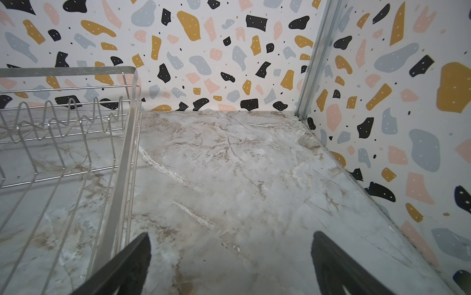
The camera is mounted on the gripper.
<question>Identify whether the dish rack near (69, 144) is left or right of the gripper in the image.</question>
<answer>left</answer>
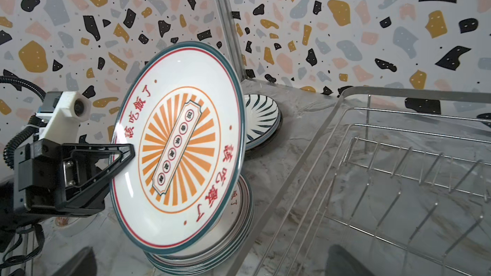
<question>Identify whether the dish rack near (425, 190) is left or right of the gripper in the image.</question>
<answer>right</answer>
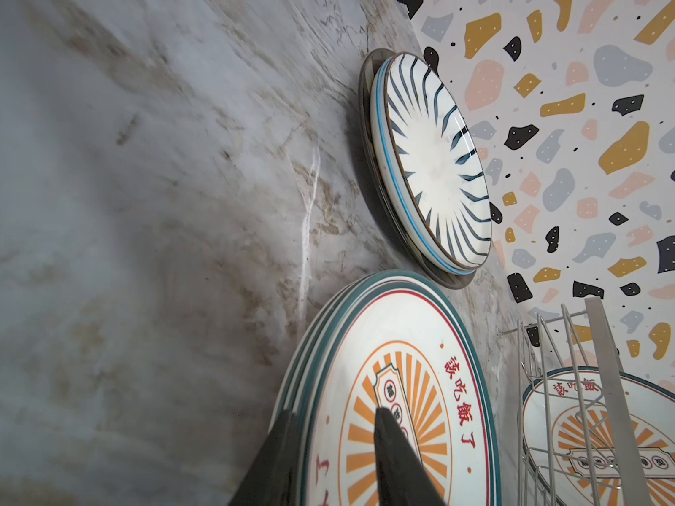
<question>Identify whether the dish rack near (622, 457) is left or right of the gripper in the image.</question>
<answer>right</answer>
